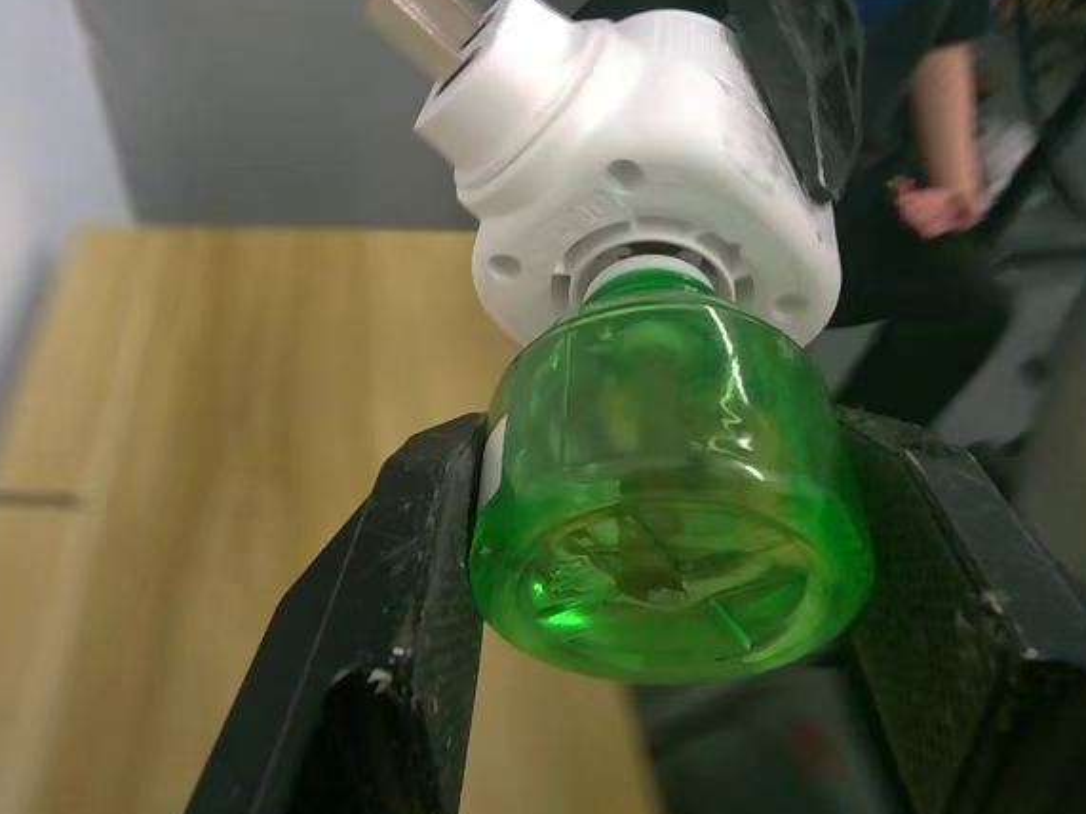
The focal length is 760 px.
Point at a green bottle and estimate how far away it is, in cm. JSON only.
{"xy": [672, 533], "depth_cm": 7.1}
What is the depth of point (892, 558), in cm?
7.3
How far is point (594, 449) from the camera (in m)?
0.071
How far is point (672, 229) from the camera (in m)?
0.100
